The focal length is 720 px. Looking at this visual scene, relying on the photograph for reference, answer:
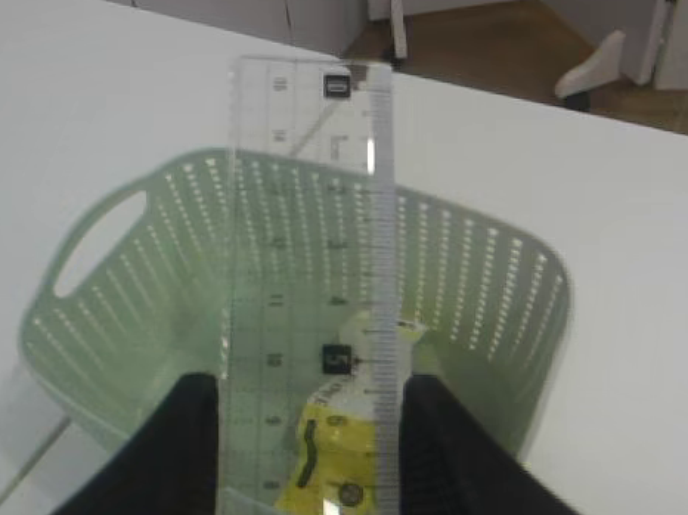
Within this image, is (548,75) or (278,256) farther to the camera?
(548,75)

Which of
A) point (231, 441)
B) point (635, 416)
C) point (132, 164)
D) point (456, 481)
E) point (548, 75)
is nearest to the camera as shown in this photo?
point (456, 481)

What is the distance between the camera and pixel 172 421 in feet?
0.325

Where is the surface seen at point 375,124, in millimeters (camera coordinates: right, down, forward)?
(6, -25, 136)

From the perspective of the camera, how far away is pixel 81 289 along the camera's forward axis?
0.336m

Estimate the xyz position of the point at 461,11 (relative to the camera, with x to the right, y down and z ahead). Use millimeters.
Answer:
(306, -647, 1920)

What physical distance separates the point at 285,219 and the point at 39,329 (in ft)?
0.727

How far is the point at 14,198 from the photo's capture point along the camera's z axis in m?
0.502

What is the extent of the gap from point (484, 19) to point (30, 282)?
166.7cm

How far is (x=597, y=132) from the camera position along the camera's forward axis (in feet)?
1.639

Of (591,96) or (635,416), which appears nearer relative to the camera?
(635,416)

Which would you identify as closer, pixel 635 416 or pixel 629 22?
pixel 635 416

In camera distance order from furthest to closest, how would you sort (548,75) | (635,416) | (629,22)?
(548,75), (629,22), (635,416)

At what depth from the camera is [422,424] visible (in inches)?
3.95

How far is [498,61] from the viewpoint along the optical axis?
1.777 meters

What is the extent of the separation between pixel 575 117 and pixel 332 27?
137.9 centimetres

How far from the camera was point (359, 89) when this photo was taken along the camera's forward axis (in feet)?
0.447

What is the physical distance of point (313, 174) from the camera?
13.2cm

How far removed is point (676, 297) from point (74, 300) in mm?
313

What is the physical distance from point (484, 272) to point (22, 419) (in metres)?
0.255

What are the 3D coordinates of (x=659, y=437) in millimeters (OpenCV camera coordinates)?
(147, 84, 356)

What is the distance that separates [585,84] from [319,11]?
629 mm

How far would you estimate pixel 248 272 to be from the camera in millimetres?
127
